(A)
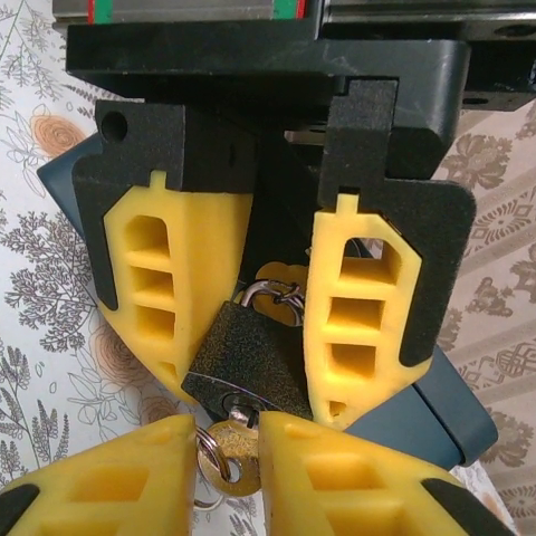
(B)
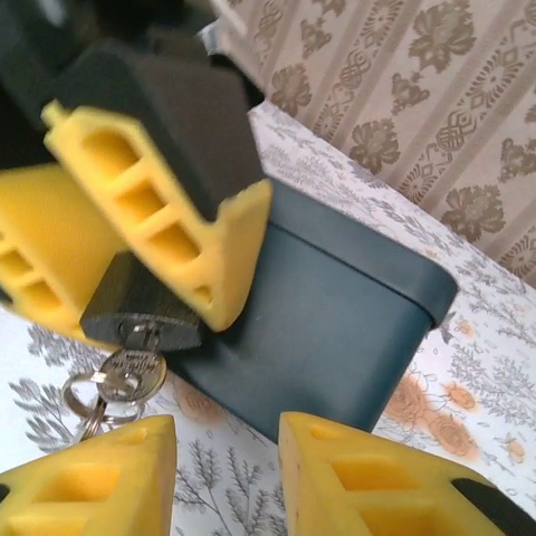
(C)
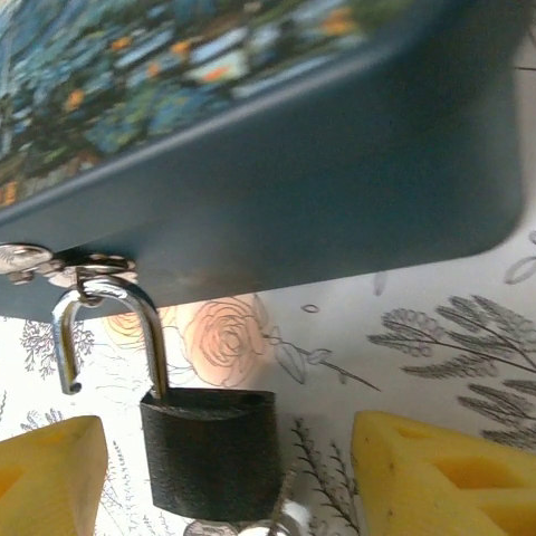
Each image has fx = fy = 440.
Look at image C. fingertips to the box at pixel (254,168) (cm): 6
